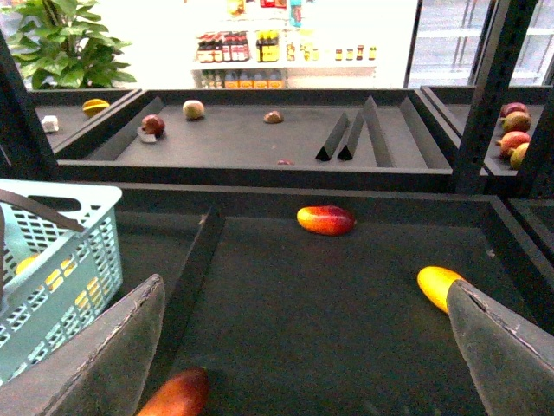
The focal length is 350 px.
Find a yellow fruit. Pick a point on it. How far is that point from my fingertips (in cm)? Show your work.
Where the fingertips would meet: pixel (304, 289), depth ~ 10.0 cm
Yellow fruit: pixel (435, 279), depth ~ 57.6 cm
Forward = object depth - fingertip depth = 57.6 - 10.0 = 47.6 cm
Right of the fingertips ~ 25.8 cm
Down from the fingertips ~ 9.0 cm
Distance = sqrt(forward**2 + right**2 + down**2) = sqrt(47.6**2 + 25.8**2 + 9.0**2) = 54.9 cm
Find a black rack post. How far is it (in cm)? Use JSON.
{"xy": [512, 15], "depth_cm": 56.7}
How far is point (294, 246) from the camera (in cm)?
72.8
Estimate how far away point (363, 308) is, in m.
0.59
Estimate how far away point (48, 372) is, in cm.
6.3
